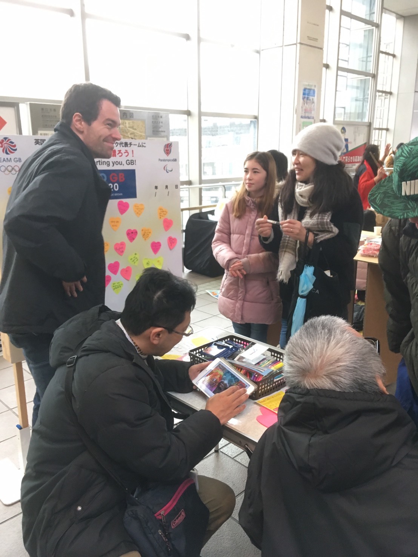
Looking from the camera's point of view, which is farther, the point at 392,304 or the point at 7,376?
the point at 7,376

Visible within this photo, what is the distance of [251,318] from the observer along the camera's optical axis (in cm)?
232

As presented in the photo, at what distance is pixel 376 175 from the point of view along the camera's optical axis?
4.98 meters

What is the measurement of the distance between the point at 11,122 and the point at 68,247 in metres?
1.97

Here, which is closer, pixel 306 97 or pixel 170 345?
pixel 170 345

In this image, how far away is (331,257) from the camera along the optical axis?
2014mm

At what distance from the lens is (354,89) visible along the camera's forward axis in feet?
25.2

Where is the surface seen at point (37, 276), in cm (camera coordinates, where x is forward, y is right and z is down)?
(163, -65, -1)

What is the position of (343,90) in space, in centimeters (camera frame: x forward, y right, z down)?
(737, 231, -325)

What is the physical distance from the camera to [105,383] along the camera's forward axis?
107 centimetres

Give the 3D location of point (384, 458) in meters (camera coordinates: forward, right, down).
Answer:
(0.84, 0.35, 0.36)

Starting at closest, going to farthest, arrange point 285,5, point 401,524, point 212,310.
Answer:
point 401,524 → point 212,310 → point 285,5

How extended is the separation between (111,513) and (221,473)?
108cm

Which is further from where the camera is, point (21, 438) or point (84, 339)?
point (21, 438)

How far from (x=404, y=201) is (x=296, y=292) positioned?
1.05 m

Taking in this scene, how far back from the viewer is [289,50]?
5.65 metres

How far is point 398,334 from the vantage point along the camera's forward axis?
153cm

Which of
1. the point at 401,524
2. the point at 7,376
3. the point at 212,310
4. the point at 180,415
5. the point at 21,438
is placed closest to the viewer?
the point at 401,524

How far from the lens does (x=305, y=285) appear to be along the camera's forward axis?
200cm

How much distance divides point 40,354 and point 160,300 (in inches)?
30.8

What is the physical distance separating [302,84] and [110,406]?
5.77m

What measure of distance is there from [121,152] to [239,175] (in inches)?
158

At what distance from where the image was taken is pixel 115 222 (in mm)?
2438
